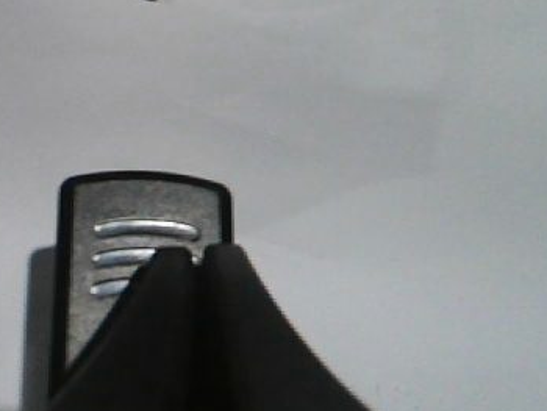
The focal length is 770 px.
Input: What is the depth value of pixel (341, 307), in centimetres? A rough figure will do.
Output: I'd estimate 20 centimetres.
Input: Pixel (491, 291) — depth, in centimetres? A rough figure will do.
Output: Estimated at 21 centimetres.
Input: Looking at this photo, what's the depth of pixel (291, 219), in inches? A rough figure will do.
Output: I'd estimate 8 inches.
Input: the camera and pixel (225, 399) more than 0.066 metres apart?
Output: yes
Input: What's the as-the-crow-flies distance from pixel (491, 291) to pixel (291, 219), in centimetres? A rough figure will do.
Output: ~6 centimetres
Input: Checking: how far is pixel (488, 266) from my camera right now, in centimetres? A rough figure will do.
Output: Roughly 21 centimetres from the viewpoint.
